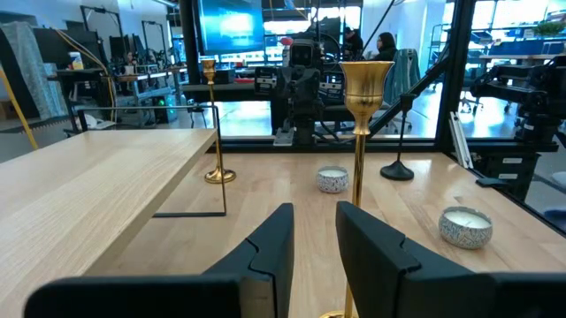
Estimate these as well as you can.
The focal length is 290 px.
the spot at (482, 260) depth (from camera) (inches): 13.9
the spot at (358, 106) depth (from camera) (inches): 6.7
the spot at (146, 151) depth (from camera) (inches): 12.7
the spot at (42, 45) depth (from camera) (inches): 147.0
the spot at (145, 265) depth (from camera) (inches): 14.2
